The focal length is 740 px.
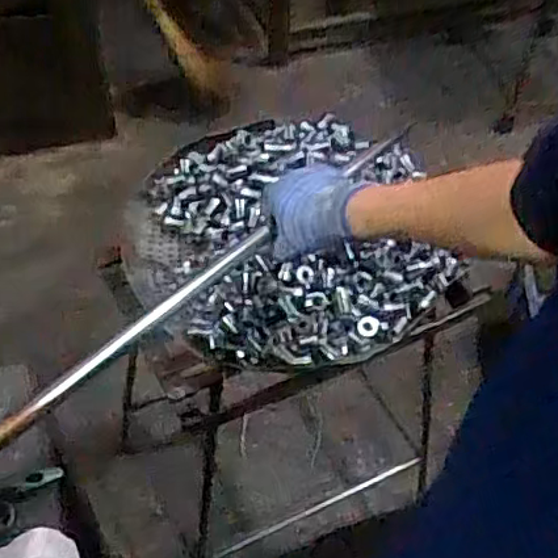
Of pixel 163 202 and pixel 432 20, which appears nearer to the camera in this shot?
pixel 163 202

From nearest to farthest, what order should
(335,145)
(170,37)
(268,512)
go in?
(335,145) < (268,512) < (170,37)

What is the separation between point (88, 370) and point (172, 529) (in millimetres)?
912

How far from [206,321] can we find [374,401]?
2.516ft

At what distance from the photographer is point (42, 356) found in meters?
1.798

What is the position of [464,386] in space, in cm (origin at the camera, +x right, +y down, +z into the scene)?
(35.1, 20.5, 140.2)

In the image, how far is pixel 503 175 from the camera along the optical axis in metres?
0.543

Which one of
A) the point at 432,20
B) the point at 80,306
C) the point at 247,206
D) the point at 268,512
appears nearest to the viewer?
the point at 247,206

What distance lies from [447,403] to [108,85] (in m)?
1.440

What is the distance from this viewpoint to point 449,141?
226.4 centimetres

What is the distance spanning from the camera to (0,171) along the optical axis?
1.922 m

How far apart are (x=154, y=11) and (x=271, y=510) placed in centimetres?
143.9

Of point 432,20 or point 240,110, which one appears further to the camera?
point 432,20

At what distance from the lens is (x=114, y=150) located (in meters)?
2.053

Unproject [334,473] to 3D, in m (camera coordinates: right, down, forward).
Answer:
(0.111, 0.390, 1.468)

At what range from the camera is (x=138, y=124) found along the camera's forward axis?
205.2 cm

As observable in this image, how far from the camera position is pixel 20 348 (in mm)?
1761

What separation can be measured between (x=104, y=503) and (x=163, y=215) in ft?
2.297

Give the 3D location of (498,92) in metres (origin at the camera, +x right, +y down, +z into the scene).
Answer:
(0.663, -0.562, 2.287)

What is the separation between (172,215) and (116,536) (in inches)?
28.10

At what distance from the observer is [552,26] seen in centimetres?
233.9

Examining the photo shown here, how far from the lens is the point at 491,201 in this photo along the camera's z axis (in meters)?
0.539

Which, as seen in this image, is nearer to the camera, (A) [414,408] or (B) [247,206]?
(B) [247,206]
